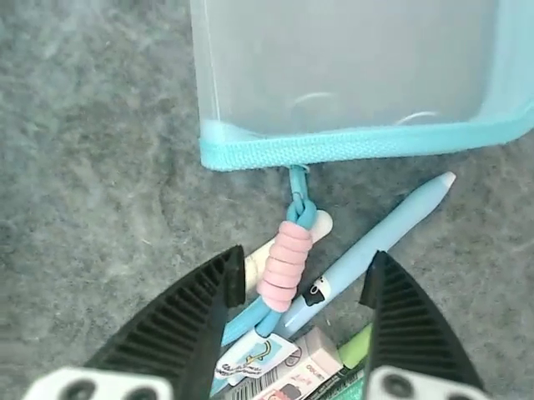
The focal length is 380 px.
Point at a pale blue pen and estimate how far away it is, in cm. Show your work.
Location: (421, 202)
Edge pixels: (276, 333), (453, 173)
Span in pixels = sqrt((453 - 276)**2 + (333 - 173)**2) = 239 px
True span ~ 10.4 cm
Distance from the camera = focal length * true span / span in pixels = 380 * 10.4 / 239 = 16.5 cm
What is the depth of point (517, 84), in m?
0.148
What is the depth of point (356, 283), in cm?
17.7
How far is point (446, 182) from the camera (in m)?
0.161
